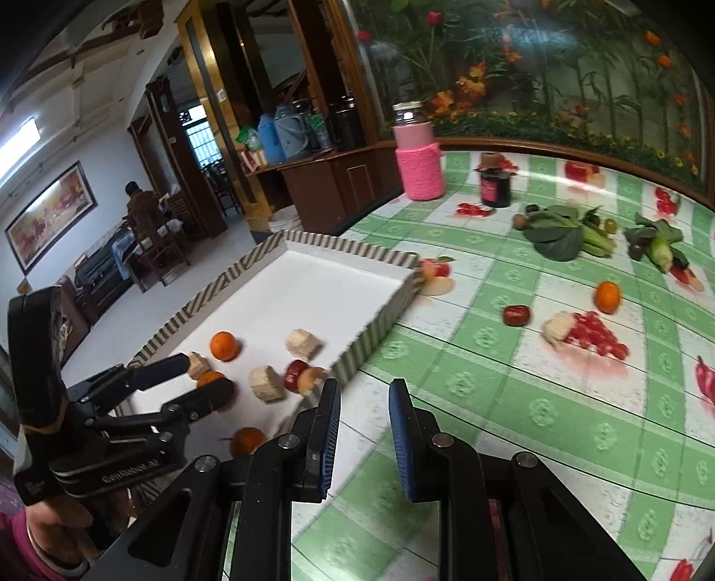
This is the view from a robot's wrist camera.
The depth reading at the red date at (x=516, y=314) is 21.5 cm.
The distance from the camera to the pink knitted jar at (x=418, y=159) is 43.6 cm.
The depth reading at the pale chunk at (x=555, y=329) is 18.2 cm.
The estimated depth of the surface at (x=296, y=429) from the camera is 8.2 cm.
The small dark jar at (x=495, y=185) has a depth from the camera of 39.0 cm.
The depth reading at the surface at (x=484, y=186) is 40.8 cm.
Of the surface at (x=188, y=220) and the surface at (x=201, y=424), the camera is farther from the surface at (x=188, y=220).
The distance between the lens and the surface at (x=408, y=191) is 49.8 cm.
